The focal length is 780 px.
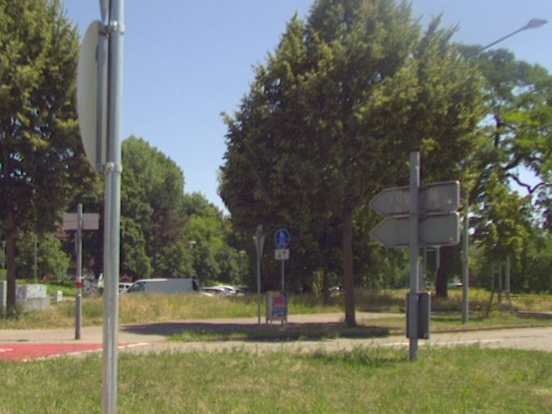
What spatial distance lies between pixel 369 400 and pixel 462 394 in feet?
4.26

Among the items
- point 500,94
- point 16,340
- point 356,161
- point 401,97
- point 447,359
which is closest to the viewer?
point 447,359

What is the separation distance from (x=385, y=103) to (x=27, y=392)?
16202mm

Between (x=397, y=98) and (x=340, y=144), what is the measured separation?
2062 mm

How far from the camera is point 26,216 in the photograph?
87.2ft

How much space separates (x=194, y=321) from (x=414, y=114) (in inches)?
437

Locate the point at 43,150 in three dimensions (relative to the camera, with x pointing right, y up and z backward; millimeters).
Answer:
(-7296, 1760, -23809)

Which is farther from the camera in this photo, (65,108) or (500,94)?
(500,94)

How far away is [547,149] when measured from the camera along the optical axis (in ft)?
131

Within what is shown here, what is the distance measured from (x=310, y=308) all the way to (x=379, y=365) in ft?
79.9

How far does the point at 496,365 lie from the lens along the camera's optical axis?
1314cm

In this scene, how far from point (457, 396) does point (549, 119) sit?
35053mm

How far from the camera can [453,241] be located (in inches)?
516

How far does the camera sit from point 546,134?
4967 centimetres

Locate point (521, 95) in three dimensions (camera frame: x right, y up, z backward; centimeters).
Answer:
(1384, 617, -4950)

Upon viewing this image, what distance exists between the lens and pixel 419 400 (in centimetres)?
894

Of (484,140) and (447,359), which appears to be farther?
(484,140)

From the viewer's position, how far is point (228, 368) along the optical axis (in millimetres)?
12035

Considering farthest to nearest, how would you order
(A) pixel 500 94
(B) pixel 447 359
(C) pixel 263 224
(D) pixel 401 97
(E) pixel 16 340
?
(A) pixel 500 94 > (C) pixel 263 224 > (D) pixel 401 97 > (E) pixel 16 340 > (B) pixel 447 359

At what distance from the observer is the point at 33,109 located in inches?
985

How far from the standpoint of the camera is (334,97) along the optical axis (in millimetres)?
24271

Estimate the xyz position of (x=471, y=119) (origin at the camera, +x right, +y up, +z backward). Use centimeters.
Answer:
(564, 250, -2506)
